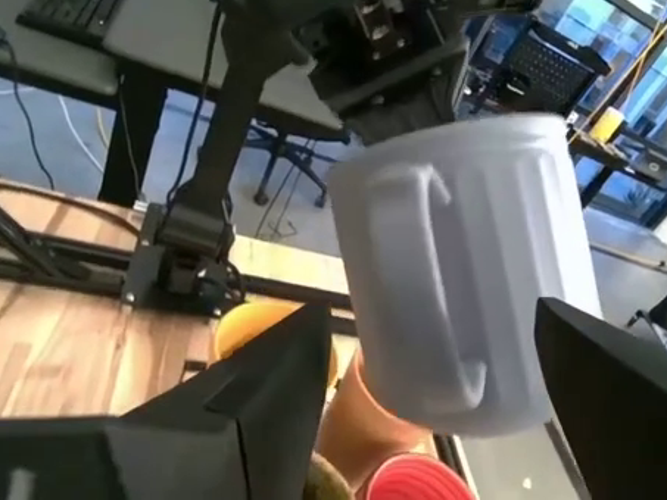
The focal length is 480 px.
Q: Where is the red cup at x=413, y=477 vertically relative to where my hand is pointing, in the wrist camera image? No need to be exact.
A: down: 208 mm
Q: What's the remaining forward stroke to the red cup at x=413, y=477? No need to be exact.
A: roughly 145 mm
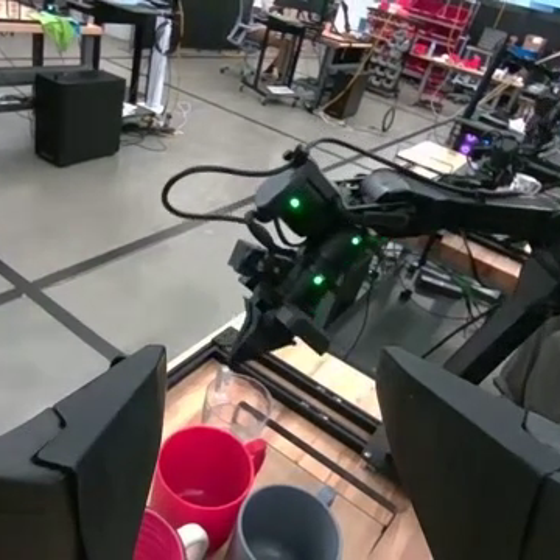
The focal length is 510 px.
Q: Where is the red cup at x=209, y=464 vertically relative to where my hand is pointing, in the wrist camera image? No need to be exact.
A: down: 272 mm
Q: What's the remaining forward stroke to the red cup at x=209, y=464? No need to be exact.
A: roughly 299 mm
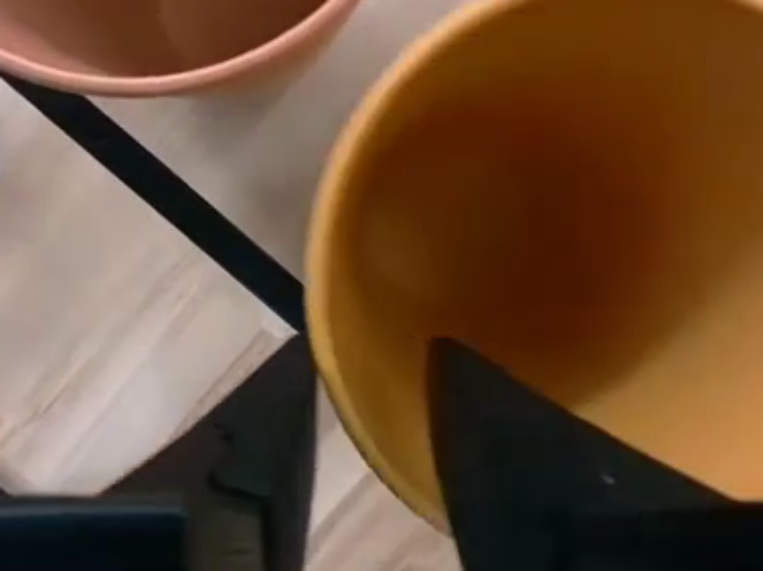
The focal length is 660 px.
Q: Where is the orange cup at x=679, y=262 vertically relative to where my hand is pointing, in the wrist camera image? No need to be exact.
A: up: 7 mm
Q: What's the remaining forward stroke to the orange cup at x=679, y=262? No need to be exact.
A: roughly 33 mm
